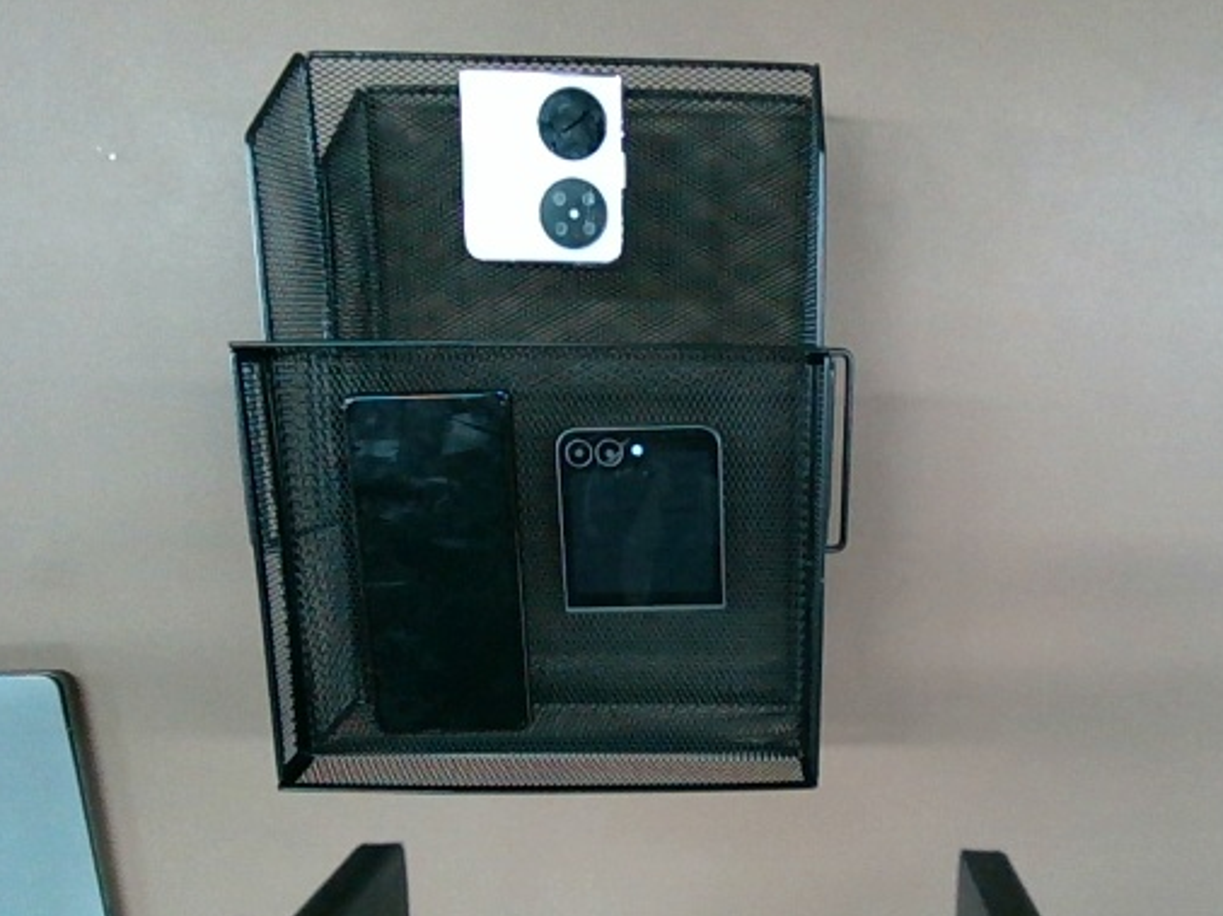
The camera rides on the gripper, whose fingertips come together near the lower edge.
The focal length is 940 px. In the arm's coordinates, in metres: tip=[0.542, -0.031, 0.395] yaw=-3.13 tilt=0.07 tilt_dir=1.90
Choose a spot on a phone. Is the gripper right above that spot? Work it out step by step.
Phone: at (433, 458)
Going straight down, the gripper lands at: (710, 565)
Offset right in the image ≈ -0.118 m
Offset up in the image ≈ 0.049 m
Image right, in the arm's axes = (cos(yaw), sin(yaw)) = (cos(-3.13), sin(-3.13)) = (-1.000, -0.012)
Image up, in the arm's axes = (-sin(yaw), cos(yaw)) = (0.012, -1.000)
Move = offset right · image right + offset up · image up = -0.118 · (-1.000, -0.012) + 0.049 · (0.012, -1.000) = (0.119, -0.048) m
Target = tip + move = (0.542, -0.031) + (0.119, -0.048) = (0.661, -0.079) m
Distance to move = √(0.119² + (-0.048)²) = 0.128 m
Lined up (within 0.02 m)? 0.128 ≥ 0.02, so no
